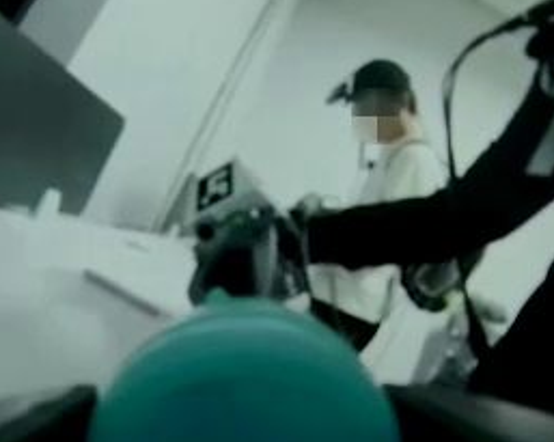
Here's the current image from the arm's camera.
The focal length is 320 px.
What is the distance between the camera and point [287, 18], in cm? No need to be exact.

194 cm

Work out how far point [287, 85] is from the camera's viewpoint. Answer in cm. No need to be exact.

198 cm

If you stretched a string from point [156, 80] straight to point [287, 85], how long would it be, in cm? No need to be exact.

114 cm

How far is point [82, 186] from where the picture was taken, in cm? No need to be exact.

58 cm

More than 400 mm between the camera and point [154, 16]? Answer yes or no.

yes

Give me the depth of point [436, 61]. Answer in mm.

1984 mm

